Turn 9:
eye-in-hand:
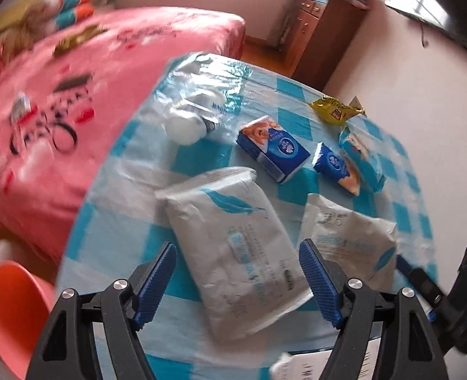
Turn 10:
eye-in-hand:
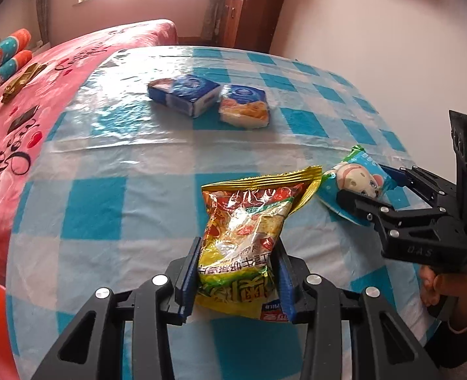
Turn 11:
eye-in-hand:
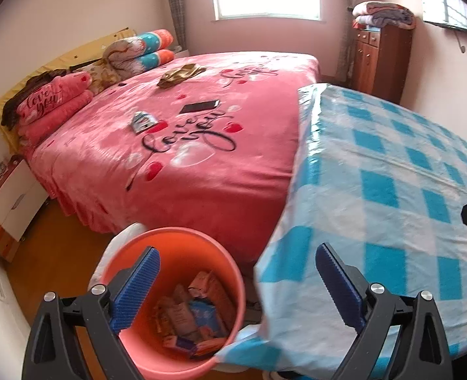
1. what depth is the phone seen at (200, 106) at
66.7 cm, roughly.
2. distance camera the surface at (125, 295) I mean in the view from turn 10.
That's 7.0 cm.
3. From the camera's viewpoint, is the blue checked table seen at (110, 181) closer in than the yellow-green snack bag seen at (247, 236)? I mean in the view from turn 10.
Nope.
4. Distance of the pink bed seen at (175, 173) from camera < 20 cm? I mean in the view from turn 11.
Nope.
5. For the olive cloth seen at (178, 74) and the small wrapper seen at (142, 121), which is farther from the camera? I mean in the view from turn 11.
Probably the olive cloth.
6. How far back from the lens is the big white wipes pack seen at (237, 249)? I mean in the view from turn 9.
About 14.8 cm.
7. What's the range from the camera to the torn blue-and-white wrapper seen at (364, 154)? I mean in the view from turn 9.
It's about 24.8 cm away.
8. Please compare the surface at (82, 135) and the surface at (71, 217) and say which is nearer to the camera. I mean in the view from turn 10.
The surface at (71, 217) is closest.
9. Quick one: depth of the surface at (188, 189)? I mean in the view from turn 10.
Roughly 15.5 cm from the viewpoint.
